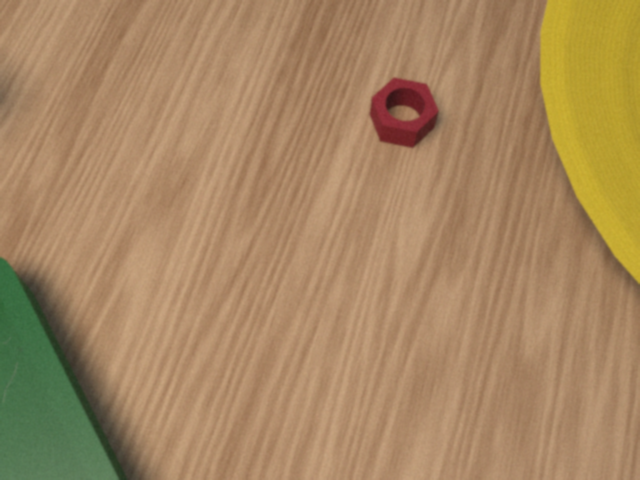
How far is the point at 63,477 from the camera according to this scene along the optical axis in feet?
0.701

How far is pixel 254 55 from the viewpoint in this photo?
0.279 meters

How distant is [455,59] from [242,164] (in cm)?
8.4

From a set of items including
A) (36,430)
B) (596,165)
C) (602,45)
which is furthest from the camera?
(602,45)

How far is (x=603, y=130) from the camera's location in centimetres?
25.0

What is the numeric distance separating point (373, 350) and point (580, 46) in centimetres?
12.2

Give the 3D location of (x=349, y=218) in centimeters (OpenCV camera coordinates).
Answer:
(0.9, -0.7, 25.2)

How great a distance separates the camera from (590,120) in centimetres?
25.0

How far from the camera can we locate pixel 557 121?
0.804ft

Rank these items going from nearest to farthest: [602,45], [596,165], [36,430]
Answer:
1. [36,430]
2. [596,165]
3. [602,45]

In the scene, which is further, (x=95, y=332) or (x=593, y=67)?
(x=593, y=67)

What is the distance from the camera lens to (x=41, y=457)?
216 mm

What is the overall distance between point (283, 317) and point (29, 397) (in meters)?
0.075

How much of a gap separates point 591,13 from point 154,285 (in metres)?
0.170

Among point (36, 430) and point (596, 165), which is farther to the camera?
point (596, 165)

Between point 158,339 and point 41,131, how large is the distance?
8.4 centimetres

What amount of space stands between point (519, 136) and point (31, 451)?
17.8 centimetres

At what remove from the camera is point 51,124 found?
265mm

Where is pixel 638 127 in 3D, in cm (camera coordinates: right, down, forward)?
(10.2, -3.6, 25.6)

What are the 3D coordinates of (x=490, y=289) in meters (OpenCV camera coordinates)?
(0.052, 0.015, 0.242)

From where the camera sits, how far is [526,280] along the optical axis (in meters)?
0.243

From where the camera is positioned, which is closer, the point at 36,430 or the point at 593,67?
the point at 36,430

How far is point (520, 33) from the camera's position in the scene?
0.285 m
